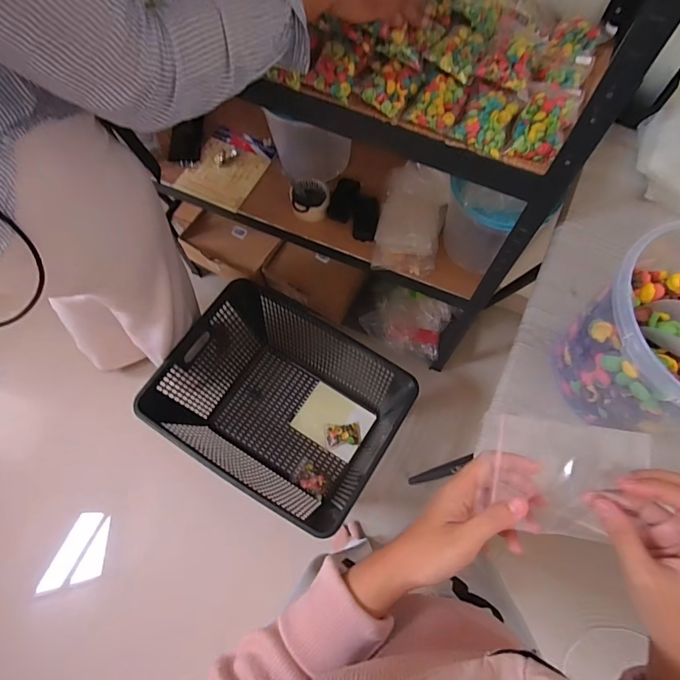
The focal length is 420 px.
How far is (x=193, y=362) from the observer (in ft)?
3.743

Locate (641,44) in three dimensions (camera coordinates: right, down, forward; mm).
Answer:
(281, -274, 386)

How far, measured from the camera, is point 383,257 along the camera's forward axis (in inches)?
35.96

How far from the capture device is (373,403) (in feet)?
4.187

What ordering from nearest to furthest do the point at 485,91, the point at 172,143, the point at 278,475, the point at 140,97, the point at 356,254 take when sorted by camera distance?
the point at 140,97 < the point at 485,91 < the point at 356,254 < the point at 172,143 < the point at 278,475

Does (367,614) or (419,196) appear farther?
(419,196)

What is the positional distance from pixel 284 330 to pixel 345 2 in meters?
0.849

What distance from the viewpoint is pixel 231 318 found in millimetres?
1183

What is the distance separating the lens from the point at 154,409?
1052 mm

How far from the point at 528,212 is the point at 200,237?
99.2cm

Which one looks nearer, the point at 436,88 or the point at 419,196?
the point at 436,88

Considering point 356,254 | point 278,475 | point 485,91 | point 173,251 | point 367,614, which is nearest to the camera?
point 367,614

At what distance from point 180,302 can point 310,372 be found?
1.675 ft

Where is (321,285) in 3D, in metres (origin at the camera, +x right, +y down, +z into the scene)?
(-0.051, -0.158, 1.254)

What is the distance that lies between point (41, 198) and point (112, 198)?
10.4 centimetres

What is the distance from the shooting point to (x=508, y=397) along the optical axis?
0.528m

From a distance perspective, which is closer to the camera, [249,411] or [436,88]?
[436,88]

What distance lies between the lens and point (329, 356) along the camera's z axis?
4.078ft

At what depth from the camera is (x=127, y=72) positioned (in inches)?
15.25

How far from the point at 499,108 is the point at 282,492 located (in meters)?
1.017

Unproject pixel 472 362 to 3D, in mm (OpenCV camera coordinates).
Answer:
(472, 83, 1451)

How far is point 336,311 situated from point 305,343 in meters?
0.137

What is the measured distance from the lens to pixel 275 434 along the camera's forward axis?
129.7 cm
